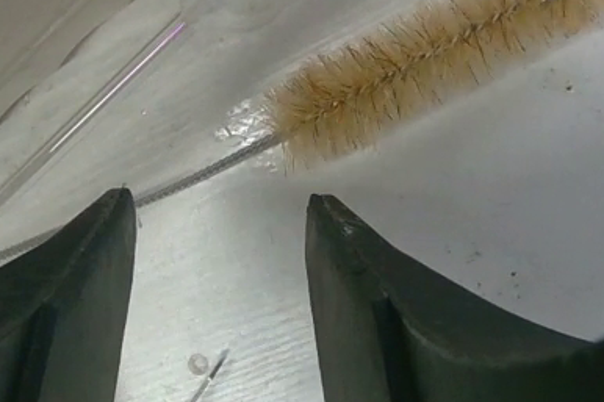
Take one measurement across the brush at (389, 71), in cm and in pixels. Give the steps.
Actual size ≈ 2.5 cm
Edge pixels: (369, 34), (414, 114)
Size in the image = √((414 - 369)² + (114 - 34)²) = 92 px
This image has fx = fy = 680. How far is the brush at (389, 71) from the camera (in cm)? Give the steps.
Distance from the camera = focal length · actual size / size in the image = 680 · 2.5 / 92 = 18.5 cm
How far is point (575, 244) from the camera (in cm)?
17.9
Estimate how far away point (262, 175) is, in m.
0.196
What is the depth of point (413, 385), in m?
0.065
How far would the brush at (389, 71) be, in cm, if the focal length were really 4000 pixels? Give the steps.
Distance from the camera = focal length · actual size / size in the image = 4000 · 2.5 / 92 = 108.7 cm
